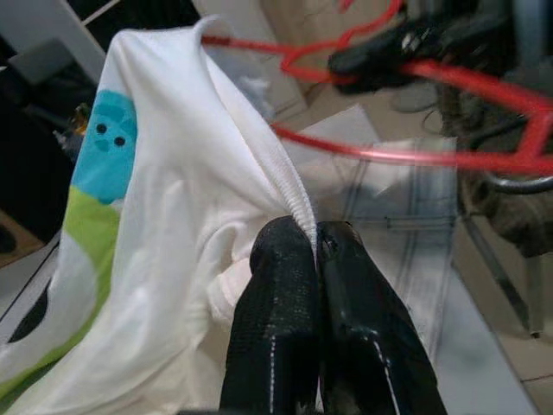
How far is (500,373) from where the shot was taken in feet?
0.66

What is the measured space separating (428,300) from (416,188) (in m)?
0.10

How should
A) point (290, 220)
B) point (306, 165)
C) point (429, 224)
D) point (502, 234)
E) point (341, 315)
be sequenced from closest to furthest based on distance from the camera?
point (341, 315) → point (290, 220) → point (429, 224) → point (306, 165) → point (502, 234)

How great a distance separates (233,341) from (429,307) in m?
0.22

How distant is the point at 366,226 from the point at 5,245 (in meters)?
0.82

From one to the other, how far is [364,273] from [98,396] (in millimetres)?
212

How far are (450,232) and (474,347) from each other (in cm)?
8.7

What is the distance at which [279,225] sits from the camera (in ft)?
0.27

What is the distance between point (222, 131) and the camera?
11.5cm

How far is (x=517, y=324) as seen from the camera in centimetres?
83.0

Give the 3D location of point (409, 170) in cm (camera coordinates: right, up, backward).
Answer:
(11.8, 3.2, -31.7)

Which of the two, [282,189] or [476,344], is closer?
[282,189]

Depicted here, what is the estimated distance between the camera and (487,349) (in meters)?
0.21

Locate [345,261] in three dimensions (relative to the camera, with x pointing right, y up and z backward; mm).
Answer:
(13, -11, -70)

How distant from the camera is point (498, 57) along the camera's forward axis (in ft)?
0.56

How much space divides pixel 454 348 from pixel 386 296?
0.20m

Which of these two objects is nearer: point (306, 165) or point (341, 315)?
point (341, 315)

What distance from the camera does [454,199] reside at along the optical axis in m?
0.28

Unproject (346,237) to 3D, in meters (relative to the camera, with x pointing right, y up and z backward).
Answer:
(0.015, -0.007, -0.079)

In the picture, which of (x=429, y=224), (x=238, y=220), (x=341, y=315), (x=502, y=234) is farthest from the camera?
(x=502, y=234)

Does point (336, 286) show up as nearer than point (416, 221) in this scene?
Yes

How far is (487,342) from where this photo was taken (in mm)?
217

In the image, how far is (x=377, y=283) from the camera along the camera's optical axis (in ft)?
0.22
